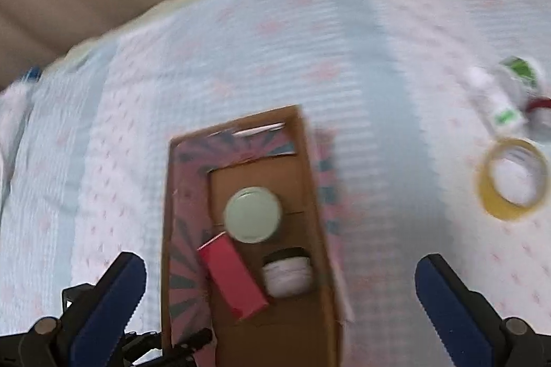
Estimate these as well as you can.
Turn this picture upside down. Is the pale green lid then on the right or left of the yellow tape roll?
right

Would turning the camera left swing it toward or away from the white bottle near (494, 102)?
away from

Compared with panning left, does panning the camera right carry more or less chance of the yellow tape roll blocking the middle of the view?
more

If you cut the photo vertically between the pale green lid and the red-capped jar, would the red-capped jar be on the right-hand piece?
yes

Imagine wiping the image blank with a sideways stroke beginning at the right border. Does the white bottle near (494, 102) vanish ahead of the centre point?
yes

